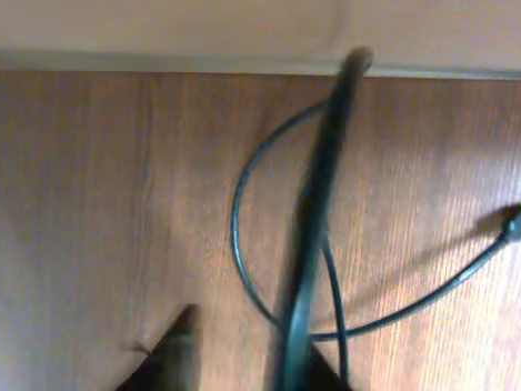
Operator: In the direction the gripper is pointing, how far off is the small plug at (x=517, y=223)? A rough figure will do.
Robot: 5 inches
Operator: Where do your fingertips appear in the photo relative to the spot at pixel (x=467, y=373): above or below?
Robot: above
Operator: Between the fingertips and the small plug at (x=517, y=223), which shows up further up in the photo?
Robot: the small plug at (x=517, y=223)
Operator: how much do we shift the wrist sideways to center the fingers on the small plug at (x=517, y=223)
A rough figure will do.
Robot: right by 7 inches
